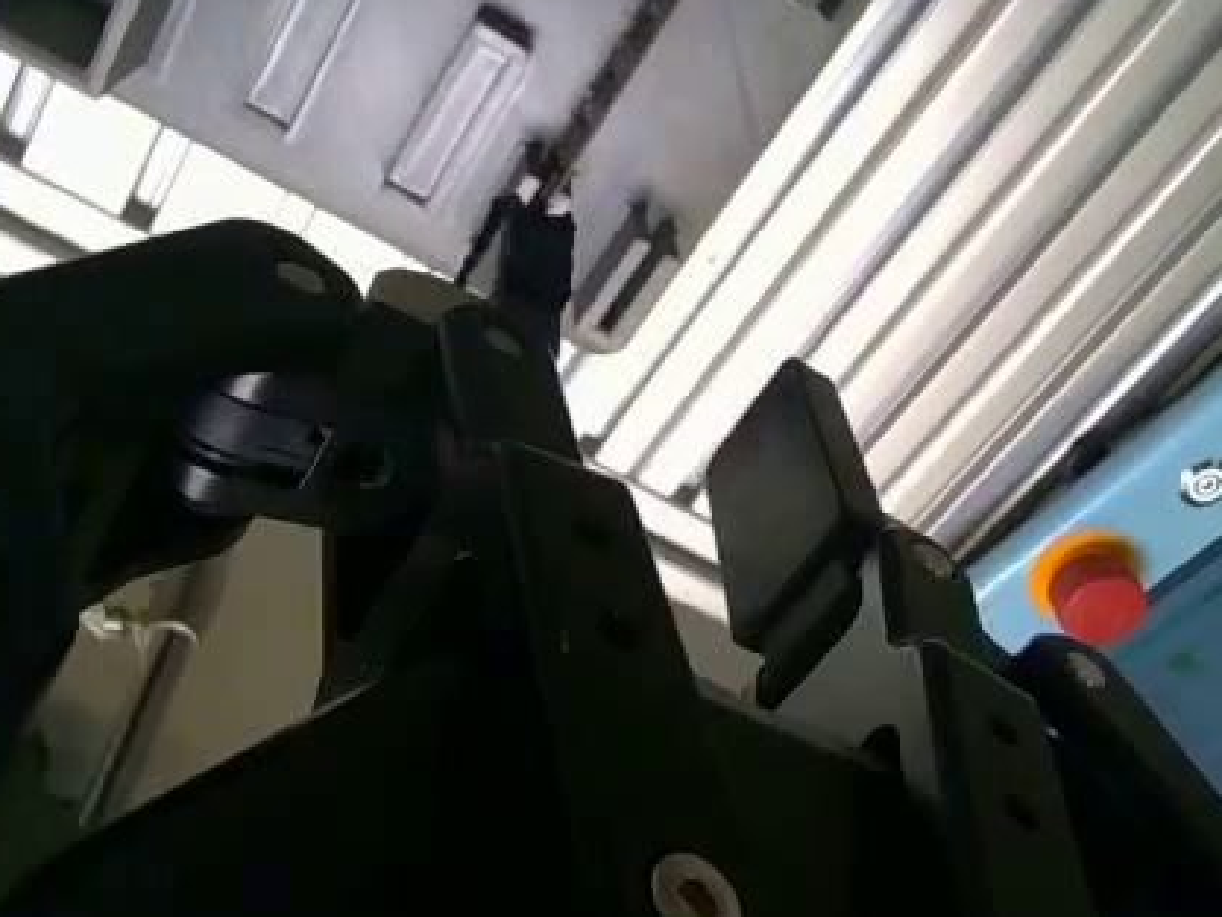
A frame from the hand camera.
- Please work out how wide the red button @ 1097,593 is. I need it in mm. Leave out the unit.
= 26
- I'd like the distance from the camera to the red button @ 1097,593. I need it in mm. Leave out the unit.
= 368
